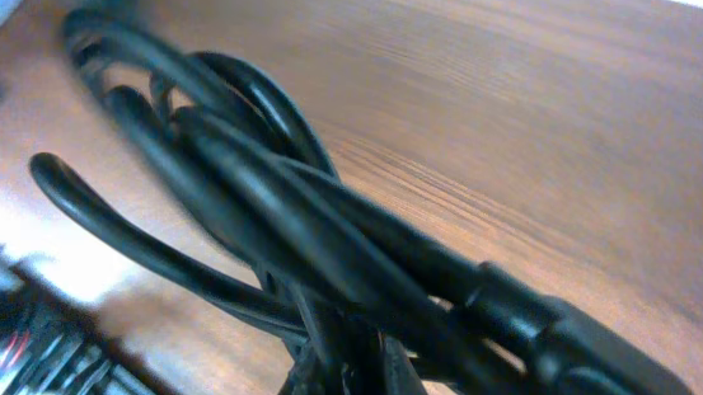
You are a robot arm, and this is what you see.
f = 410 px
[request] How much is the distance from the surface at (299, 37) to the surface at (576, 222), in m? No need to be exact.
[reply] 0.46 m.
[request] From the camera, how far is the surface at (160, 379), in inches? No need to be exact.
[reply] 17 in.
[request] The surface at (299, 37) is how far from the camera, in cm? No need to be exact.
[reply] 63 cm.
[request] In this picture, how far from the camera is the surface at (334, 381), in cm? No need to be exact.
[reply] 7 cm.
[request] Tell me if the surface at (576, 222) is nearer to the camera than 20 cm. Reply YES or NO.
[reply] NO.
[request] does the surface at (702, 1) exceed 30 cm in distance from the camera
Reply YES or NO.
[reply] YES.
